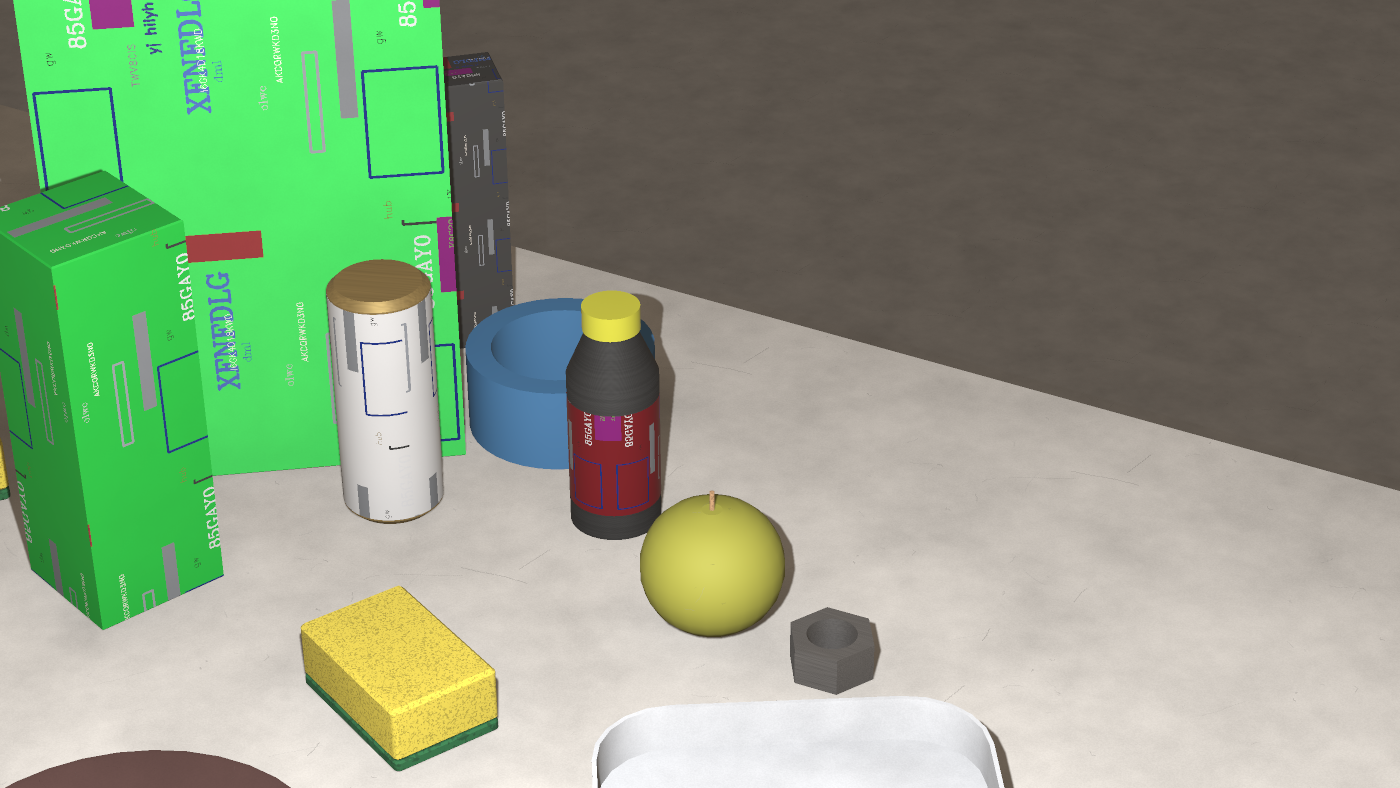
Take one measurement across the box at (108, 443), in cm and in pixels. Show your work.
Real span ≈ 22.1 cm
Endpoints: (78, 180), (128, 618)
Apparent span = sqrt((128 - 78)^2 + (618 - 180)^2) = 441 px
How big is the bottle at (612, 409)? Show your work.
Real span ≈ 13.3 cm
Endpoints: (610, 291), (615, 539)
Apparent span = sqrt((615 - 610)^2 + (539 - 291)^2) = 248 px
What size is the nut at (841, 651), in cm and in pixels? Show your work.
Real span ≈ 4.0 cm
Endpoints: (790, 651), (873, 651)
Apparent span = 873 - 790 = 83 px
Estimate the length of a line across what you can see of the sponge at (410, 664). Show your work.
Real span ≈ 6.5 cm
Endpoints: (350, 726), (447, 628)
Apparent span = sqrt((447 - 350)^2 + (726 - 628)^2) = 138 px
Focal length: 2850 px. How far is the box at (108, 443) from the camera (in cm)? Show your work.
Distance = focal length * real span / apparent span = 2850 * 22.1 / 441 = 142.8 cm
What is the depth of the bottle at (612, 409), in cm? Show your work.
Distance = focal length * real span / apparent span = 2850 * 13.3 / 248 = 152.8 cm
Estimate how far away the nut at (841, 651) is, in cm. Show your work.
Distance = focal length * real span / apparent span = 2850 * 4.0 / 83 = 137.3 cm
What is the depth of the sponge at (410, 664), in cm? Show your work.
Distance = focal length * real span / apparent span = 2850 * 6.5 / 138 = 134.2 cm
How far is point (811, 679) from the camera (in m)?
1.373
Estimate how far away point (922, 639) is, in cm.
140.9
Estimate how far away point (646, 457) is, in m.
1.467
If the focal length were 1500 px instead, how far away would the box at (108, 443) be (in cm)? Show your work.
Distance = focal length * real span / apparent span = 1500 * 22.1 / 441 = 75.2 cm
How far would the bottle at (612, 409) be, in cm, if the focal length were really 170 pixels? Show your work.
Distance = focal length * real span / apparent span = 170 * 13.3 / 248 = 9.1 cm
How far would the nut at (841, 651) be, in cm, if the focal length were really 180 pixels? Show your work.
Distance = focal length * real span / apparent span = 180 * 4.0 / 83 = 8.7 cm
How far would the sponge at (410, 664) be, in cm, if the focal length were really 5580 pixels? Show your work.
Distance = focal length * real span / apparent span = 5580 * 6.5 / 138 = 262.8 cm
